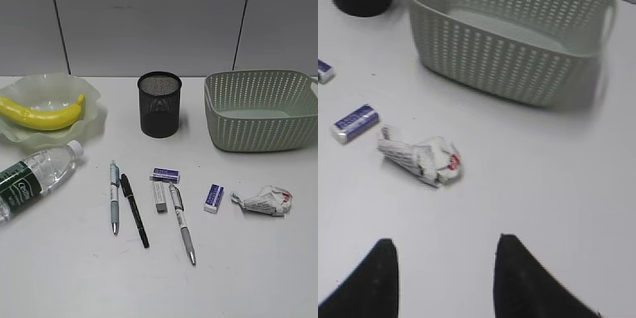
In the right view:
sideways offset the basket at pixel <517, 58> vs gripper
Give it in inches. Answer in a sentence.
With respect to the gripper tips, the lateral displacement of the basket at pixel <517, 58> is 2.9 in right.
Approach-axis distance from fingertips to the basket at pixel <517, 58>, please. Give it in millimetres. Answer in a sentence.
Measured along the approach axis, the fingertips are short of the basket at pixel <517, 58> by 313 mm.
